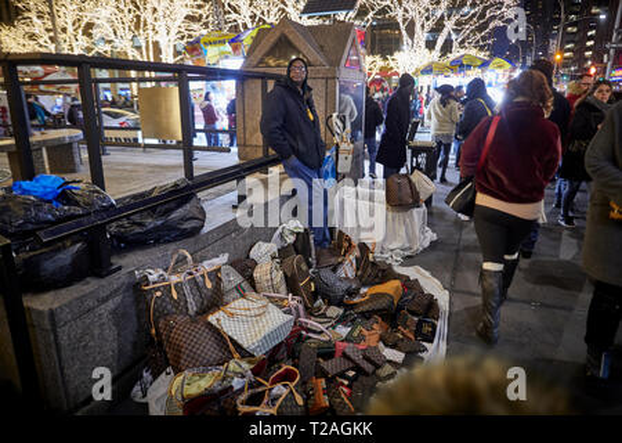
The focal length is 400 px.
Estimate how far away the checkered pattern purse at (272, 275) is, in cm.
340.8
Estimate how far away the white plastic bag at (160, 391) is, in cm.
248.2
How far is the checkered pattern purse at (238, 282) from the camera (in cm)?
315.8
